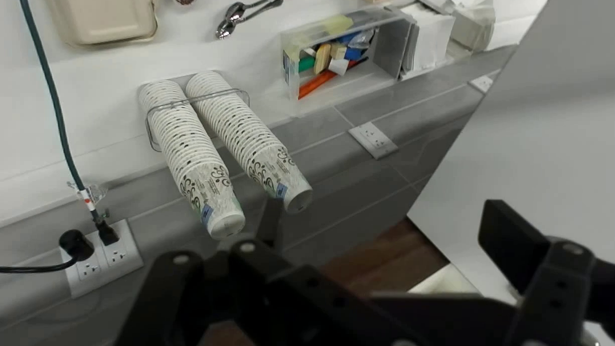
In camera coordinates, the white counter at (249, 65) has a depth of 882 millimeters.
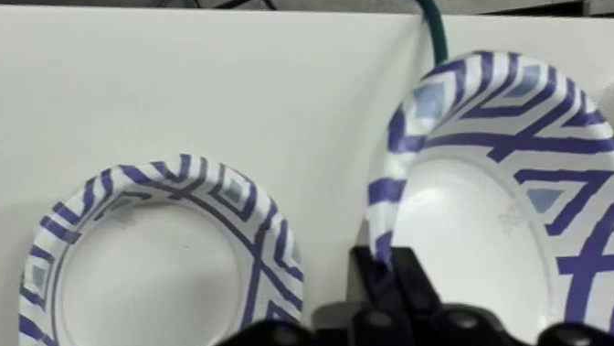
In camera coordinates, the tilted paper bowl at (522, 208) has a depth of 243 millimeters.
